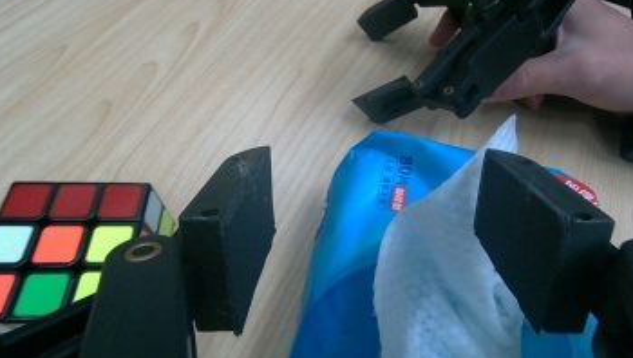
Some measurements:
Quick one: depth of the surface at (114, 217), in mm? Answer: About 162 mm.
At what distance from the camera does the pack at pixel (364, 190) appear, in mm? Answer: About 163 mm.
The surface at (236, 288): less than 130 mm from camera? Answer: Yes.
